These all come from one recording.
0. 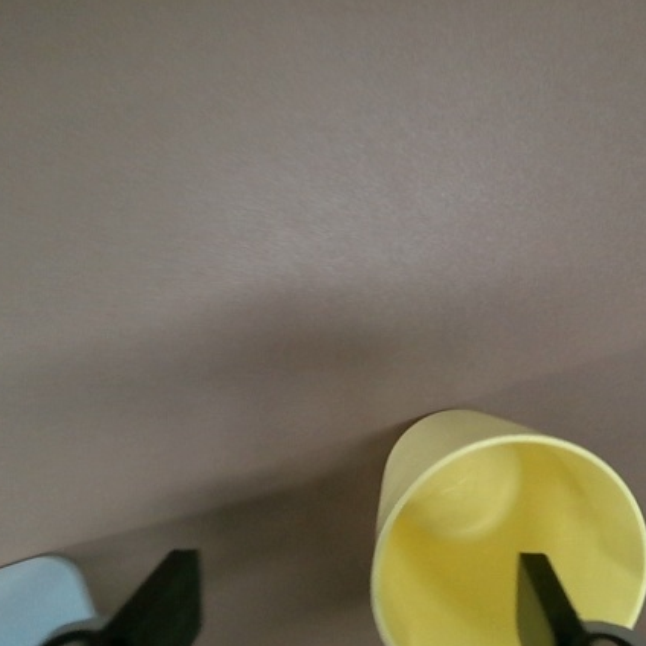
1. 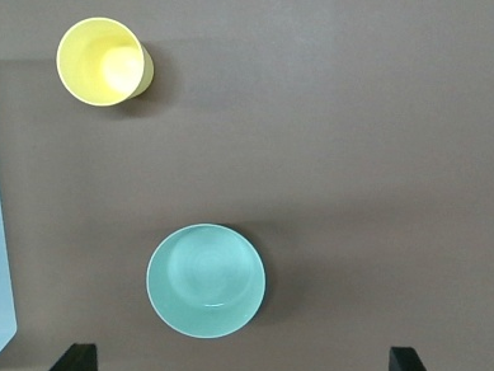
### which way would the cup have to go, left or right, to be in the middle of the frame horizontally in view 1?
right

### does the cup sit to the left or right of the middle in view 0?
right

